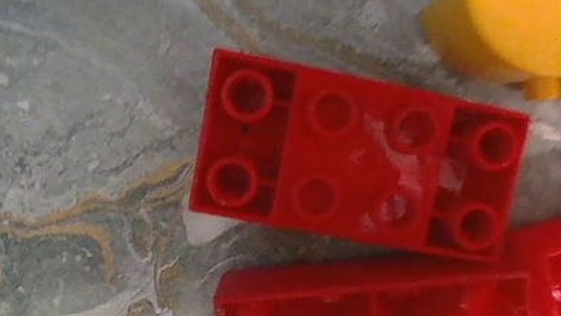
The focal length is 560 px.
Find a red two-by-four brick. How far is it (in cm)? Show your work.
Location: (310, 148)
Endpoints: (202, 129), (514, 188)
Apparent size = sqrt((514 - 202)^2 + (188 - 129)^2) = 318 px
True size: about 6.3 cm
Depth = focal length * true size / apparent size = 560 * 6.3 / 318 = 11.1 cm
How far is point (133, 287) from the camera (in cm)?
12.8
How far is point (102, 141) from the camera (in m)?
0.12
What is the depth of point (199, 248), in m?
0.13
